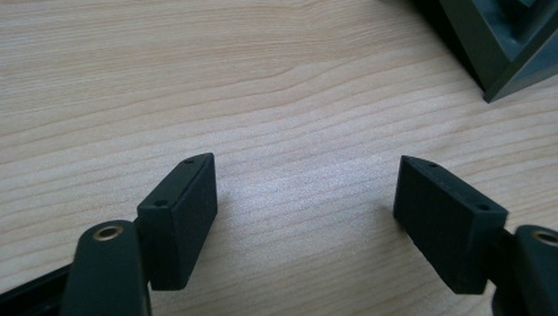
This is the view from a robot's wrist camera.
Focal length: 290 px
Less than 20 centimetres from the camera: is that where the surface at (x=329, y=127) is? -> Yes.
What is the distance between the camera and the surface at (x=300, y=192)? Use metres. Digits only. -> 0.112
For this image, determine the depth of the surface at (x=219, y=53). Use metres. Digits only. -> 0.148
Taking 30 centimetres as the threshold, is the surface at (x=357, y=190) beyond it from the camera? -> No.
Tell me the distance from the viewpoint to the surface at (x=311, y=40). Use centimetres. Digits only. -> 15.4
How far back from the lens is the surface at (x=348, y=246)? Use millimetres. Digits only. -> 103
